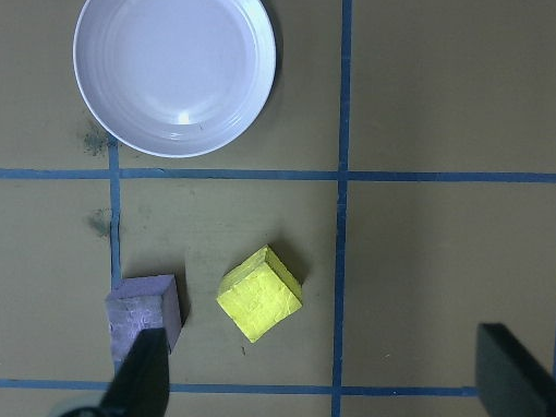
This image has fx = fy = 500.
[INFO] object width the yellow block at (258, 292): 3 in
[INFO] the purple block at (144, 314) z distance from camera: 19 in
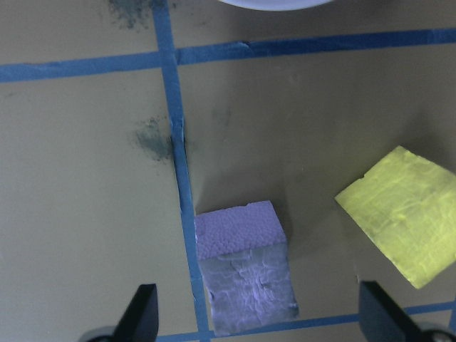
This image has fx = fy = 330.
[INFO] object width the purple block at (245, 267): 2 in
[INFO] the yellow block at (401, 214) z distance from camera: 8 in
